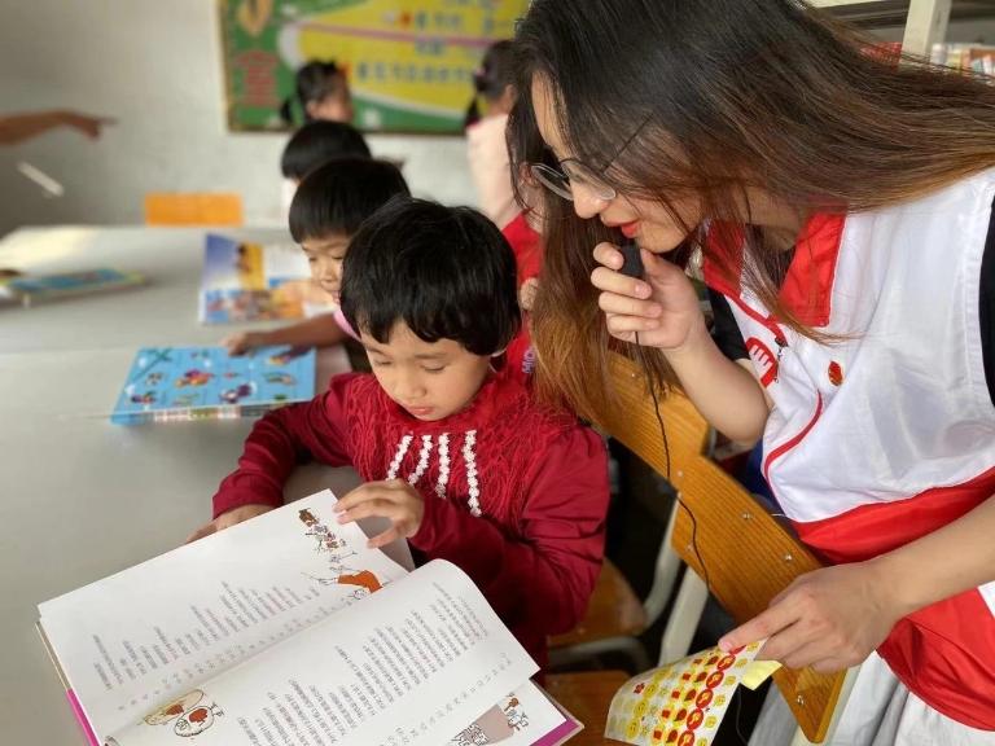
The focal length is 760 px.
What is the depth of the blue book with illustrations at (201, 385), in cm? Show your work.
Edges: (122, 385), (315, 385)
Physical size ≈ 29.2 cm
Size in pixels = 315 − 122 = 193 px
Distance = focal length × physical size ÷ size in pixels = 760 × 29.2 ÷ 193 = 115.0 cm
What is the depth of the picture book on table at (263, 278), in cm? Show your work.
Edges: (198, 301), (329, 301)
Physical size ≈ 28.8 cm
Size in pixels = 329 − 198 = 131 px
Distance = focal length × physical size ÷ size in pixels = 760 × 28.8 ÷ 131 = 167.1 cm
